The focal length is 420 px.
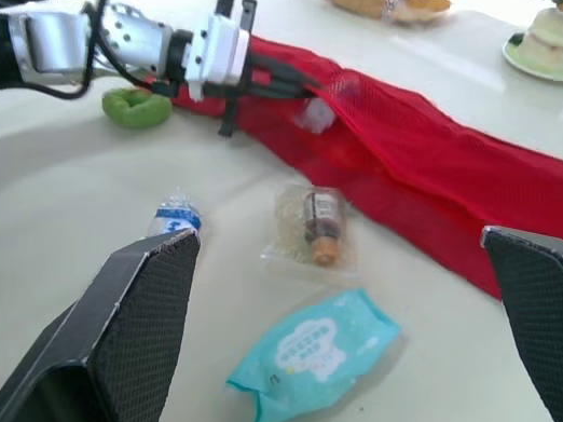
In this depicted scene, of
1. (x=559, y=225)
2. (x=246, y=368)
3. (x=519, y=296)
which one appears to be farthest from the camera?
(x=559, y=225)

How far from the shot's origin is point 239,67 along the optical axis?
35.7 centimetres

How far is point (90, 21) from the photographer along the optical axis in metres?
0.364

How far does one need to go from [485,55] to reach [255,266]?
1.566 feet

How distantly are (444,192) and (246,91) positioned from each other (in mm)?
201

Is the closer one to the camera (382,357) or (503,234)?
(503,234)

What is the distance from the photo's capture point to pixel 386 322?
0.265m

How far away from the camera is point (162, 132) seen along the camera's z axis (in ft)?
1.424

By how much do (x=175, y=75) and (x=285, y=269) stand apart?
207 mm

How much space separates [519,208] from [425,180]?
0.260ft

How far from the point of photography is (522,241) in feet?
0.276

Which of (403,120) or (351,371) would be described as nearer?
(351,371)

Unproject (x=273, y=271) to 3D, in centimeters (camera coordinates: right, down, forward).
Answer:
(-0.6, 4.4, 30.7)

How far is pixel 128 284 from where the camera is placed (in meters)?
0.069

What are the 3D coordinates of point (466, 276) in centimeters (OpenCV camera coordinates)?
(13.4, 4.7, 29.6)

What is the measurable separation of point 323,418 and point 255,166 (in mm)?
233

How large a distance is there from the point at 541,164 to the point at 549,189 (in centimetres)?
3.8

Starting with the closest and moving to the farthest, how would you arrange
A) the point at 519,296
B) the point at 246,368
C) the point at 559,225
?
the point at 519,296 → the point at 246,368 → the point at 559,225

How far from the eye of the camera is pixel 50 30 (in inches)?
14.14

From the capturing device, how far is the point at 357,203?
1.164 ft

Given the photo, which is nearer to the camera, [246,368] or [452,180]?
[246,368]

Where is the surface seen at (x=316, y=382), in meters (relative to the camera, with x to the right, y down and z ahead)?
(0.020, 0.098, 0.236)

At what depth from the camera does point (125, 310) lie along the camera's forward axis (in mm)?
66
